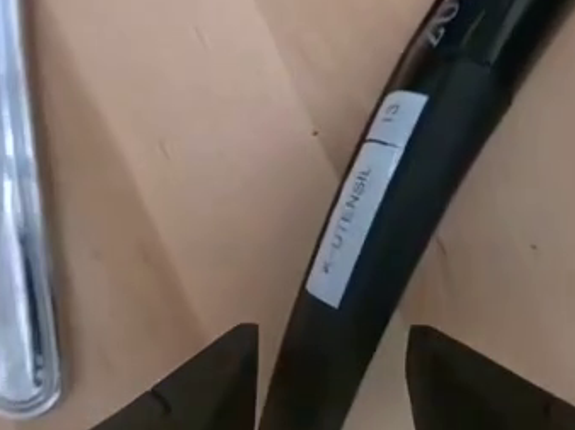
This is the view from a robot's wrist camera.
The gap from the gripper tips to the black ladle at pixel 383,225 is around 28mm.
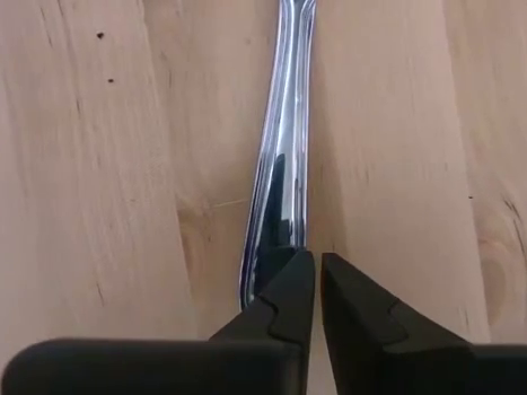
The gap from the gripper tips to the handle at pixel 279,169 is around 32mm.
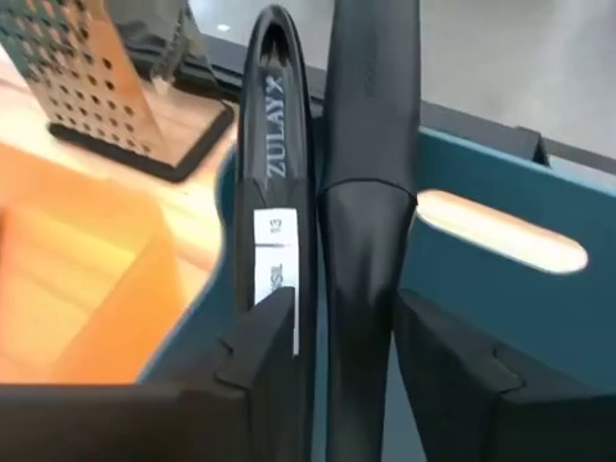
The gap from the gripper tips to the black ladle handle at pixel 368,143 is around 44mm.
